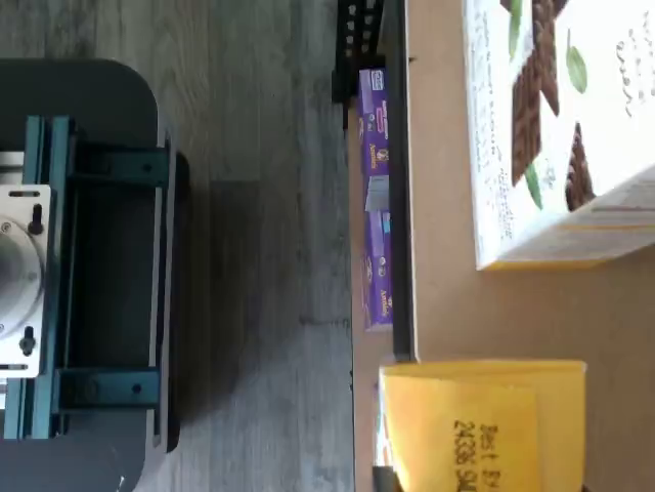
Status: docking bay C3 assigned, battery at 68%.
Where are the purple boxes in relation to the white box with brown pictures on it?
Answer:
On a lower shelf
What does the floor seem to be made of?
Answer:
The floor seems to be made of grey wood or wood-look planks.
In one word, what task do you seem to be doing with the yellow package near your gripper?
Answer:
Grasping
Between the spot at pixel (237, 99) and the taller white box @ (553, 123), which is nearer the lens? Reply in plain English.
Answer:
In the comparison between the taller white box @ (553, 123) and the spot at pixel (237, 99), the closer to the camera is the taller white box @ (553, 123).
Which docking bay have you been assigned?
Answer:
I have been assigned docking bay C3.
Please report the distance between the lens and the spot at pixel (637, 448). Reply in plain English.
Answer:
The picture puts the spot at pixel (637, 448) at a depth of 0.276 m.
